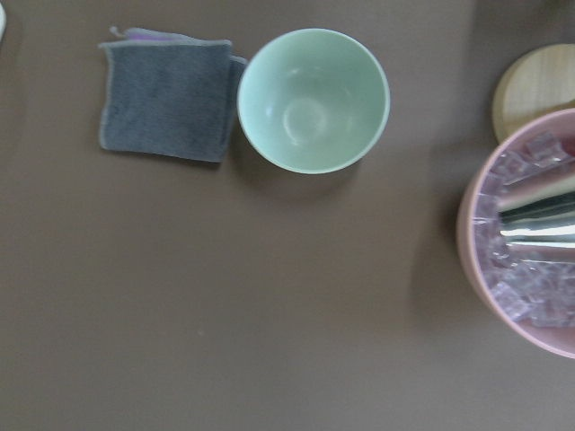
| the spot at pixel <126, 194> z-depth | 0.414 m. |
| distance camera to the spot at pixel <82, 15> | 0.429 m. |
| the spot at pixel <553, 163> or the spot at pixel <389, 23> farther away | The spot at pixel <389, 23>. |
